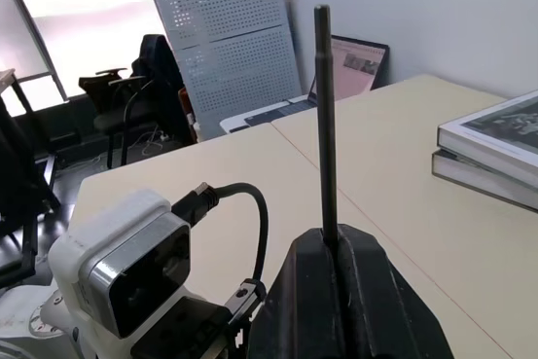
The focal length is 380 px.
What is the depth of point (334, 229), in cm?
8.9
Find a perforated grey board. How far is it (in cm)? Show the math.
Position in the image: (228, 44)
Opposite edges: (174, 56), (287, 16)
Size in the image = sqrt((287 - 174)^2 + (56 - 16)^2) = 120 px
Real size: about 43.7 cm
Depth = focal length * real size / size in the image = 380 * 43.7 / 120 = 138.4 cm
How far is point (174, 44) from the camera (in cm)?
136.6
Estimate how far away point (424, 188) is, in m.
0.492
